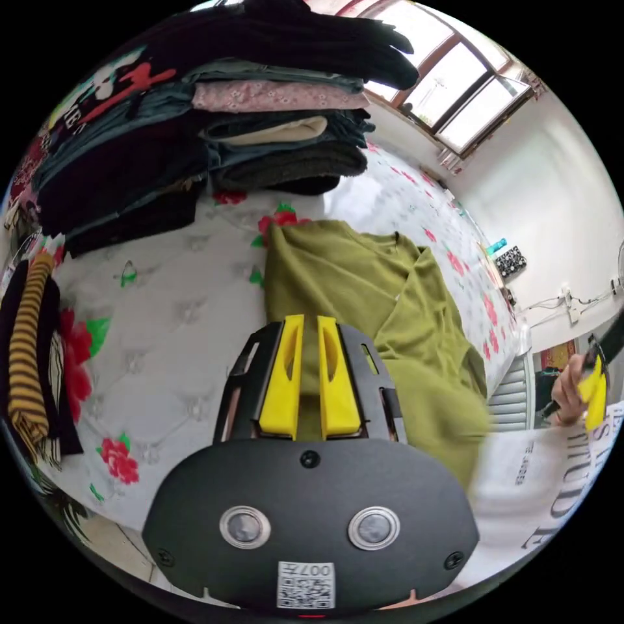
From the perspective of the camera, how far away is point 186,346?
214mm

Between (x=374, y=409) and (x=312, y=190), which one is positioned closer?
(x=374, y=409)

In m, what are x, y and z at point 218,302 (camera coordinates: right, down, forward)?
(-0.143, -0.022, 0.252)

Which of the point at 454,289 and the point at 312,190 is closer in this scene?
the point at 312,190

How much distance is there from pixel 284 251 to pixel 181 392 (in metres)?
0.256

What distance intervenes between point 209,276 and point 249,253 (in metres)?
0.081

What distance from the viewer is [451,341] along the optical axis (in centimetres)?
38.0

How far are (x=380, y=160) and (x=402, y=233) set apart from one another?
77.1 cm

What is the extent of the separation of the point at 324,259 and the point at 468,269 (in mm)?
853

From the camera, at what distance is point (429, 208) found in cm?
78.0

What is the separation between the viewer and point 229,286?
267 mm

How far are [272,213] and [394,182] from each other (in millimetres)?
762

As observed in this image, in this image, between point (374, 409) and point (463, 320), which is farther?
point (463, 320)

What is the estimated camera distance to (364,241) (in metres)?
0.393

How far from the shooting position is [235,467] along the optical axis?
4.1 centimetres

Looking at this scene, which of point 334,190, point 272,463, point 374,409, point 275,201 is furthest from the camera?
point 334,190

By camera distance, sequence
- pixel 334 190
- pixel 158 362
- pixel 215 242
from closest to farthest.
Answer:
pixel 158 362, pixel 215 242, pixel 334 190

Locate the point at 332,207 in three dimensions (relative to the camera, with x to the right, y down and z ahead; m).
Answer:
(0.050, -0.288, 0.432)

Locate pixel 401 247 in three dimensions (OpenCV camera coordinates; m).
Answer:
(0.249, -0.196, 0.463)

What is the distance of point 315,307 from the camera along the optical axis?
0.897ft

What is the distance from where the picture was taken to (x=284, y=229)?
0.323 metres

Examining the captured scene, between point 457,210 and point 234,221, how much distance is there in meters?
1.863

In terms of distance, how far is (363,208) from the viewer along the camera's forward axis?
0.487 m
